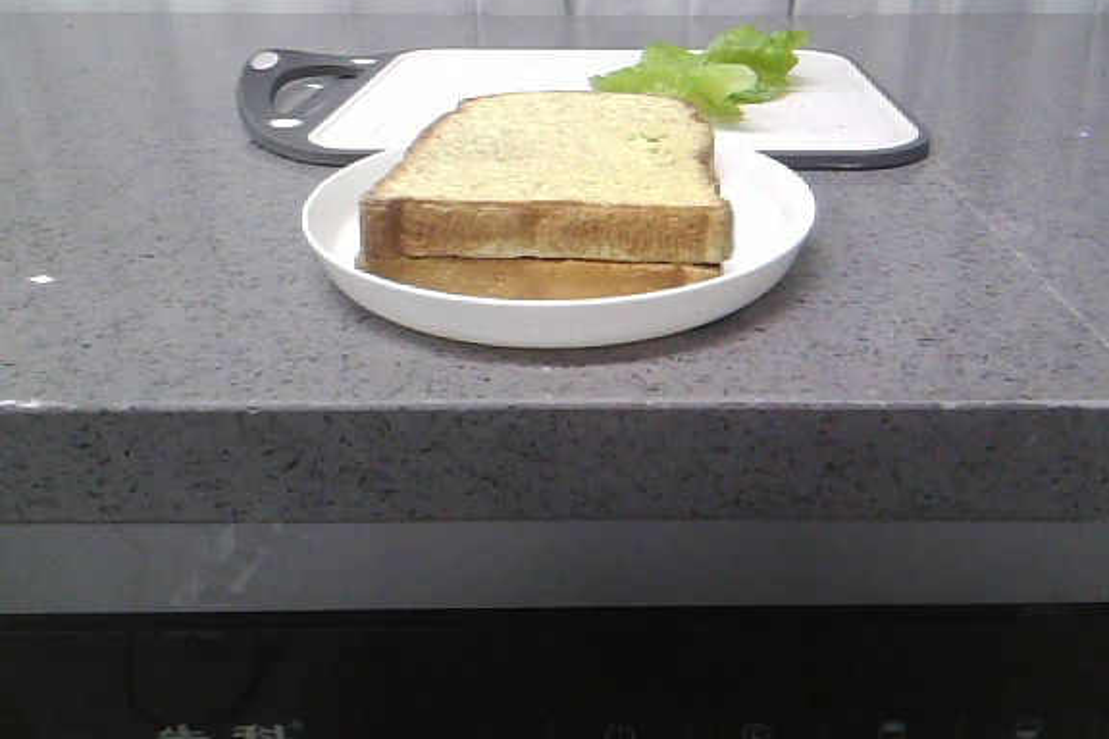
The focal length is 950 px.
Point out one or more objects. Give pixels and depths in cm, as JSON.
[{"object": "green lettuce leaf", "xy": [753, 64], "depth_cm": 53.4}, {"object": "white round plate", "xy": [767, 206], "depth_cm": 37.5}]
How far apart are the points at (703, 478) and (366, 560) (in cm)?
11.6
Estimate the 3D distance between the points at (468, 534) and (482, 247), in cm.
9.1
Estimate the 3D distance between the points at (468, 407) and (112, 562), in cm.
13.9
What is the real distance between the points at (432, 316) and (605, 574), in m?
0.10
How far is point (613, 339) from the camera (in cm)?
27.6
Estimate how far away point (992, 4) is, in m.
0.85
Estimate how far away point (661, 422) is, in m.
0.26
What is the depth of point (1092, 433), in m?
0.26
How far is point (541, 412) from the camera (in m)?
0.26
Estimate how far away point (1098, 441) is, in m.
0.26
